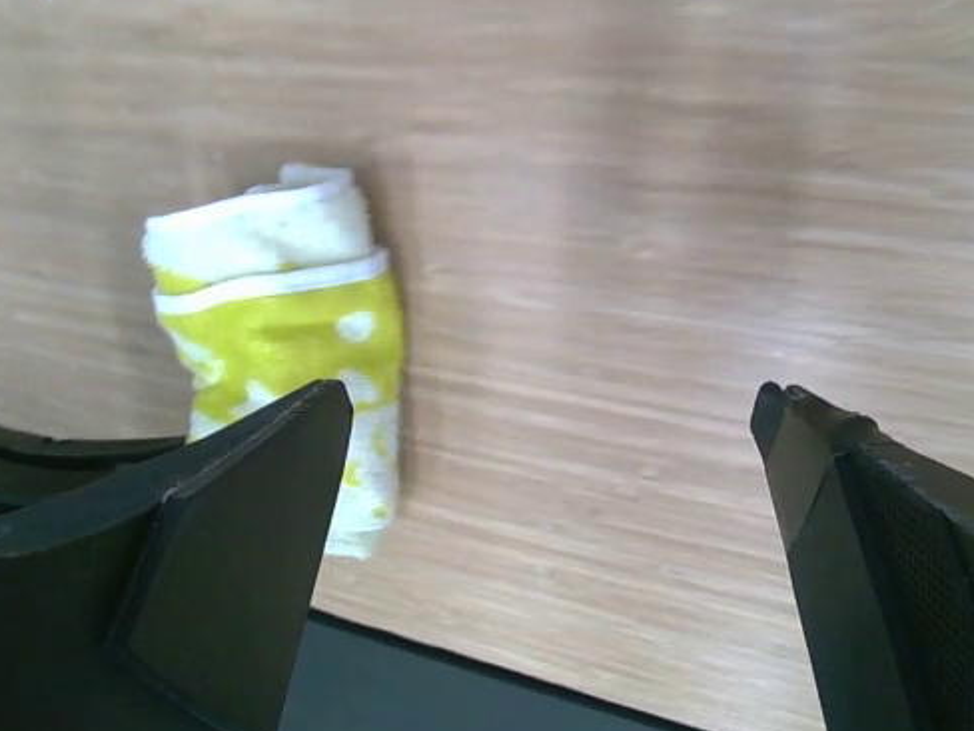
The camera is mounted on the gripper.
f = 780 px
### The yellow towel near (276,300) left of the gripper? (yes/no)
Yes

